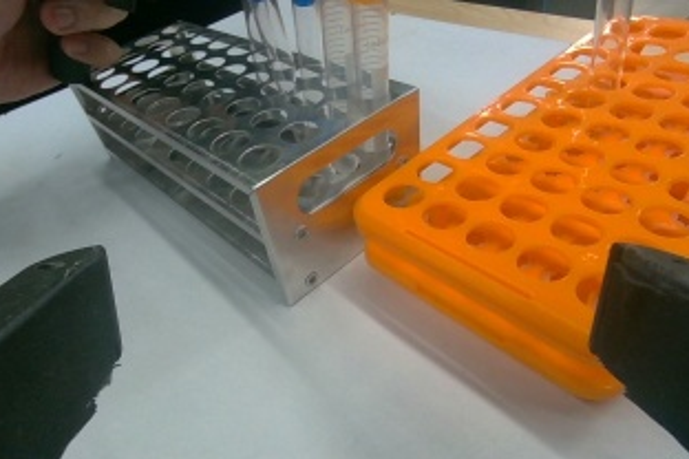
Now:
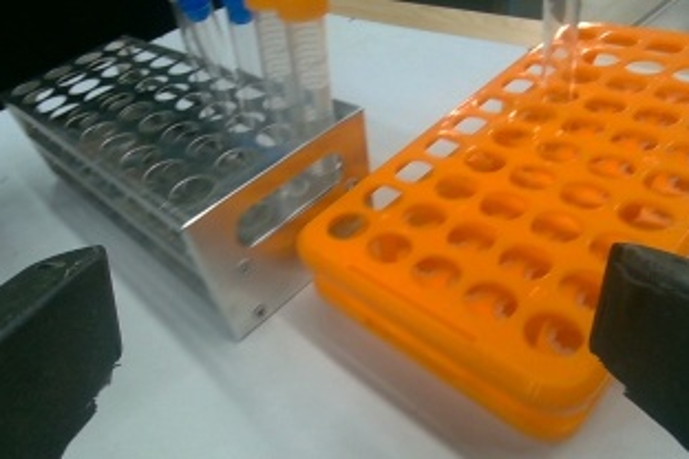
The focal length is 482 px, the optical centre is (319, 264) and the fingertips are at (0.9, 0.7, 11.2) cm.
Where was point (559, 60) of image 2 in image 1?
[608, 50]
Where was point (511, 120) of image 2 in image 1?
[559, 104]
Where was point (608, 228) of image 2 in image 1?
[657, 203]
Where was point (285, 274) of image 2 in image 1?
[336, 246]
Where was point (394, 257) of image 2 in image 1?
[448, 224]
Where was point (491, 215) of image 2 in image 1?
[542, 189]
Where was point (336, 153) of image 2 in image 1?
[389, 131]
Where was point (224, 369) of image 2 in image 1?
[277, 331]
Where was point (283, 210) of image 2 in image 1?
[338, 183]
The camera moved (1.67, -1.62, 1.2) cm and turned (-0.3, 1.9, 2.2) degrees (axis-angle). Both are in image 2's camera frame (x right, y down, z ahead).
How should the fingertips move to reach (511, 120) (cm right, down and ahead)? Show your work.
In image 1: (559, 104)
Lens distortion: small
Without the rotation = (559, 104) rotated by (0.3, -1.9, -2.2) degrees = (534, 95)
Parallax in y = 95 − 120 = -25 px
Pixels from centre = 95 − 264 = -169 px
Depth = (focal length × move down − pixels from centre × move ahead) ÷ parallax = (482 × (-1.62) − (-169) × 1.2) ÷ (-25) = (-780.84 − (-202.8)) ÷ (-25) = -578.04 ÷ (-25) = 23.1 cm
Right of the camera = (x − centre x) × depth ÷ focal length = (511 − 319) × 23.1 ÷ 482 = 9.2 cm
Down from the camera = (y − centre y) × depth ÷ focal length = (120 − 264) × 23.1 ÷ 482 = -6.9 cm
Offset = (right, down, depth) − fingertips = (9.2, -6.9, 23.1) − (0.9, 0.7, 11.2) = (8.3, -7.6, 11.9) cm
Would closing now pinch that exact spot? no
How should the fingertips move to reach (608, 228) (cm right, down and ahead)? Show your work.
In image 1: (657, 203)
Lens distortion: small
Without the rotation = (657, 203) rotated by (0.3, -1.9, -2.2) degrees = (631, 189)
Parallax in y = 189 − 228 = -39 px
Pixels from centre = 189 − 264 = -75 px
Depth = (focal length × move down − pixels from centre × move ahead) ÷ parallax = (482 × (-1.62) − (-75) × 1.2) ÷ (-39) = (-780.84 − (-90)) ÷ (-39) = -690.84 ÷ (-39) = 17.7 cm
Right of the camera = (x − centre x) × depth ÷ focal length = (608 − 319) × 17.7 ÷ 482 = 10.6 cm
Down from the camera = (y − centre y) × depth ÷ focal length = (228 − 264) × 17.7 ÷ 482 = -1.3 cm
Offset = (right, down, depth) − fingertips = (10.6, -1.3, 17.7) − (0.9, 0.7, 11.2) = (9.7, -2.0, 6.5) cm
Would closing now pinch that exact spot? no
